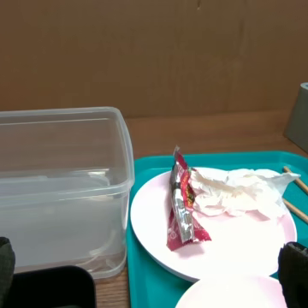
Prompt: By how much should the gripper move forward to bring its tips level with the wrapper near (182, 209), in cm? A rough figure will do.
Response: 18 cm

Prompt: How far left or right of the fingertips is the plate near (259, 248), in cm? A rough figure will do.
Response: 12 cm to the right

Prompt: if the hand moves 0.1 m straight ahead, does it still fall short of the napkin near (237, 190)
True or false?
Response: true

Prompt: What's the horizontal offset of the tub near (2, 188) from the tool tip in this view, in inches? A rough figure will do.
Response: 8 in to the left

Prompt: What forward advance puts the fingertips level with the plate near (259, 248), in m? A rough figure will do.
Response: 0.16 m

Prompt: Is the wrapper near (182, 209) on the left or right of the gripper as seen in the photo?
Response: right

